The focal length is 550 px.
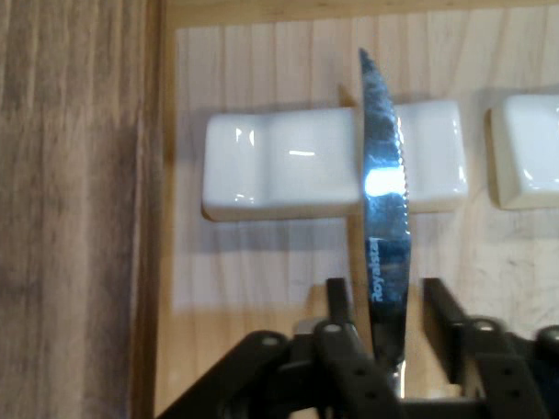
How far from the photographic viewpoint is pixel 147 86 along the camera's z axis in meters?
0.141

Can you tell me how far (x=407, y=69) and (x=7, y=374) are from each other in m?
0.194

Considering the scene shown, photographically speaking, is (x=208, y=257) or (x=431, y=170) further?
(x=208, y=257)

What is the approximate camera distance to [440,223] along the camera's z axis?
0.761ft

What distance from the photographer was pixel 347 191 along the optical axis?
21.7 cm

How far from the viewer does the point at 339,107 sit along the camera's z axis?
0.809 feet

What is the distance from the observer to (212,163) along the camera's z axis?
0.227 metres

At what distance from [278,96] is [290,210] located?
58 millimetres

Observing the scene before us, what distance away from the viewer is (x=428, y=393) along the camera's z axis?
0.222 m

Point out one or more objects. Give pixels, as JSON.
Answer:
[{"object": "knife", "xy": [385, 223]}]

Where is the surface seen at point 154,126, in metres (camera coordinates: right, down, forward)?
(-0.032, -0.021, 0.143)

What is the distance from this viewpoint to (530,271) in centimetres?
22.5

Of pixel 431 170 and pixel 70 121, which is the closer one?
pixel 70 121

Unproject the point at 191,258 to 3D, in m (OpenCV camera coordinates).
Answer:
(-0.038, 0.021, 0.241)

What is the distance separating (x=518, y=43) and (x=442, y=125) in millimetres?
59

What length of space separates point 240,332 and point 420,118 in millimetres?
115

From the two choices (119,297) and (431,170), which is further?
(431,170)

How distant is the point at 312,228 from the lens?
23.7cm
